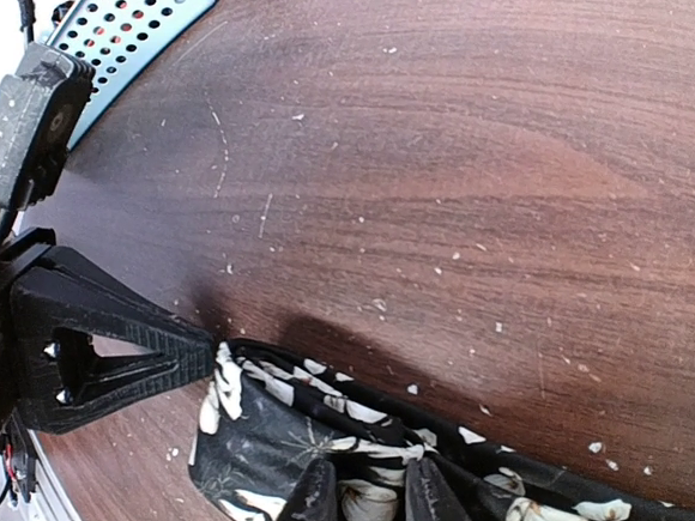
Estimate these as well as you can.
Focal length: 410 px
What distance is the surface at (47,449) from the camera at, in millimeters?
260 mm
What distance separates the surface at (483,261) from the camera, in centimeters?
11.1 cm
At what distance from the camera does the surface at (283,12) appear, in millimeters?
193 mm
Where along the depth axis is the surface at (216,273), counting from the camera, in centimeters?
17.0 cm
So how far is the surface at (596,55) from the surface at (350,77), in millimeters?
94 mm
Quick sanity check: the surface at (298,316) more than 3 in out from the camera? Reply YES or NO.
YES
